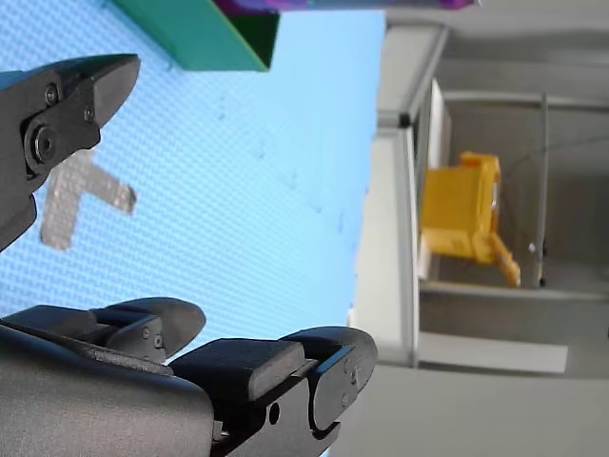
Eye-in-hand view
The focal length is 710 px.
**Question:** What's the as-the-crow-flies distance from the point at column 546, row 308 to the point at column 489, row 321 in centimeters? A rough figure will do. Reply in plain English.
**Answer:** Best guess: 20 centimetres.

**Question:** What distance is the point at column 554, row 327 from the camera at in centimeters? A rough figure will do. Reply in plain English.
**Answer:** 201 centimetres.

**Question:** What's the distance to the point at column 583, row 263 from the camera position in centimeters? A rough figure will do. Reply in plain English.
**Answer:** About 202 centimetres.

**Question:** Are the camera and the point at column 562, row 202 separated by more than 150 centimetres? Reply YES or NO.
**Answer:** YES.

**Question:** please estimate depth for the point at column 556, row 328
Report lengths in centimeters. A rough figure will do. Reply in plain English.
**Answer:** Its depth is about 200 centimetres.

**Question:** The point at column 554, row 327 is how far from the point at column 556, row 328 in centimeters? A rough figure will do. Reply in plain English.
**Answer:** They're about 1 centimetre apart.

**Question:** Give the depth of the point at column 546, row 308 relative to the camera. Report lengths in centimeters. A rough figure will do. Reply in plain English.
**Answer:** Around 204 centimetres.

